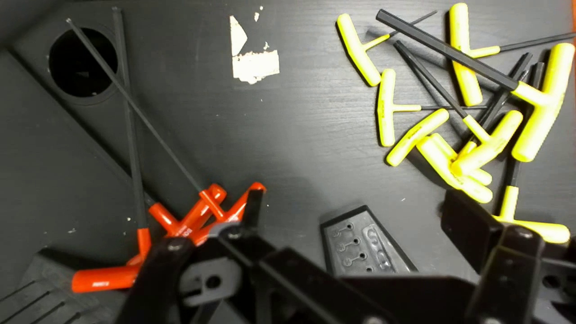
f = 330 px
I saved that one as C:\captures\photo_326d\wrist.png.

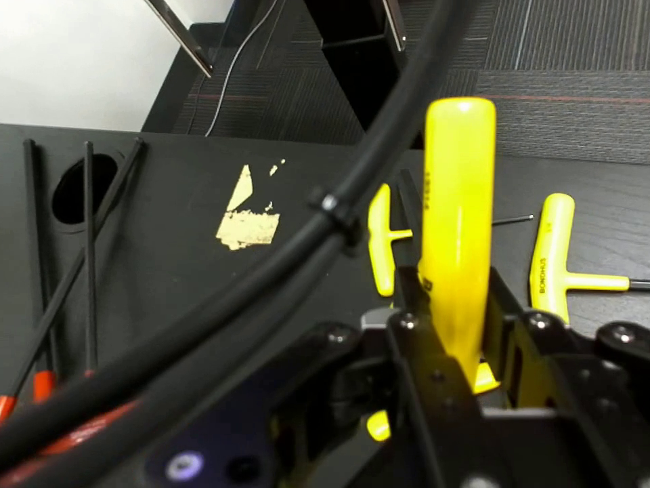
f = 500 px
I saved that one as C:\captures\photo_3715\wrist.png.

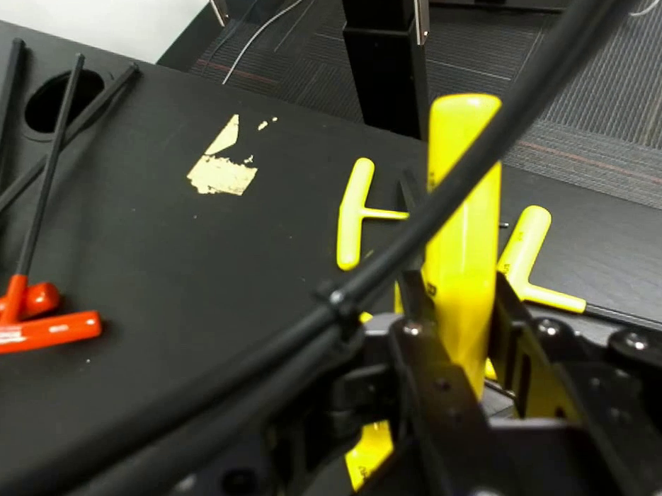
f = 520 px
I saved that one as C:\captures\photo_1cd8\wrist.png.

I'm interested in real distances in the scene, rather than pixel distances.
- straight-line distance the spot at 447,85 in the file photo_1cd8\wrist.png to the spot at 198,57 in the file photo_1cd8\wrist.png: 751 millimeters.
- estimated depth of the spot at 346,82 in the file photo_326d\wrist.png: 356 millimeters.
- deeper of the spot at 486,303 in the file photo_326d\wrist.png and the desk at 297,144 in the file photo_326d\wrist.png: The desk at 297,144 in the file photo_326d\wrist.png.
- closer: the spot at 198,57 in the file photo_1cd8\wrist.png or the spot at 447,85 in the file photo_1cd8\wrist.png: The spot at 447,85 in the file photo_1cd8\wrist.png.
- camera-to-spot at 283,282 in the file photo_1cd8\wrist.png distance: 330 millimeters.
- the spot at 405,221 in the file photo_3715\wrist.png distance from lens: 332 millimeters.
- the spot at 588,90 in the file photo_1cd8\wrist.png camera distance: 1257 millimeters.
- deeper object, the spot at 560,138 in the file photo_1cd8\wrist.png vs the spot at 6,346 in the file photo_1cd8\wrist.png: The spot at 560,138 in the file photo_1cd8\wrist.png.
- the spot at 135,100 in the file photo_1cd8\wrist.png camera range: 443 millimeters.
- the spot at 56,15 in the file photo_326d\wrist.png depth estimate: 351 millimeters.
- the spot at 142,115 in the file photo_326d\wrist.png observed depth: 334 millimeters.
